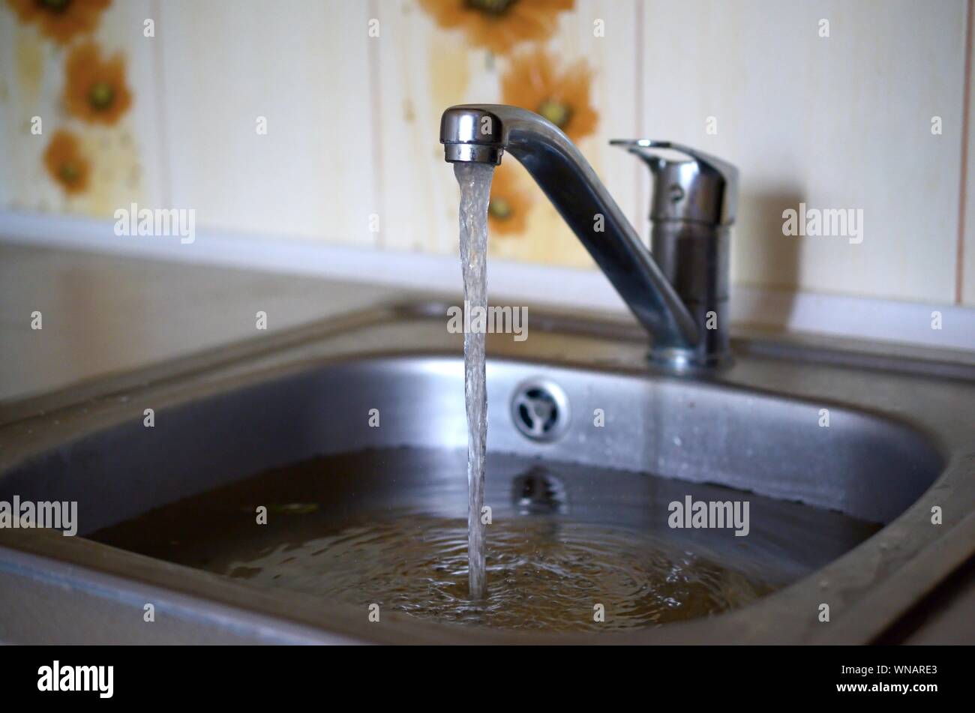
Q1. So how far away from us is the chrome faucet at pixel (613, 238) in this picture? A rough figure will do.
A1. About 83 centimeters from the camera.

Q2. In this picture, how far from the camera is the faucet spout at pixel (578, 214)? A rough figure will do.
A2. Looks like 82 centimeters.

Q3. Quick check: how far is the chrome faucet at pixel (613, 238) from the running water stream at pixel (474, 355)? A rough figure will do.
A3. Close to 10 centimeters.

